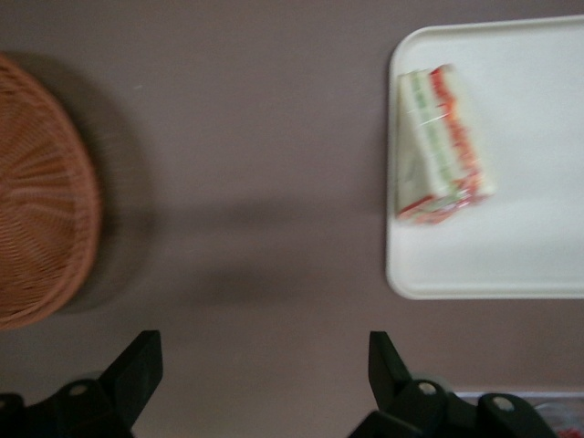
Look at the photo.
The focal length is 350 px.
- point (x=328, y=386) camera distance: 42.4 cm
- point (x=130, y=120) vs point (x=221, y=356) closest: Point (x=130, y=120)
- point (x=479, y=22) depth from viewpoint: 32.3 cm
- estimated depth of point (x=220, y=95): 35.6 cm
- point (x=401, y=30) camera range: 32.9 cm
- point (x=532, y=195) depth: 35.2 cm
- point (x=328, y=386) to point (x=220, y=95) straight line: 35.2 cm
